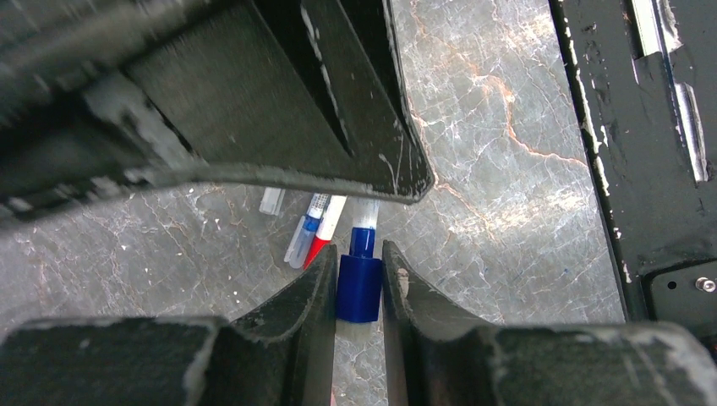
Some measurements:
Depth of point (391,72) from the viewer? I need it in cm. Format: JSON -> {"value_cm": 10.1}
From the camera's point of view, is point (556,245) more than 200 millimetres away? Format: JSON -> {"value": true}
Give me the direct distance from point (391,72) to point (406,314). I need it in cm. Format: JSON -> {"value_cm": 6.4}
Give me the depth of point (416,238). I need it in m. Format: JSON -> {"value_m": 0.283}
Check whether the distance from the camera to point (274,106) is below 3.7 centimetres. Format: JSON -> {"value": false}
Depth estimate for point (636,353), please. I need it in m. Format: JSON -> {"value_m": 0.033}
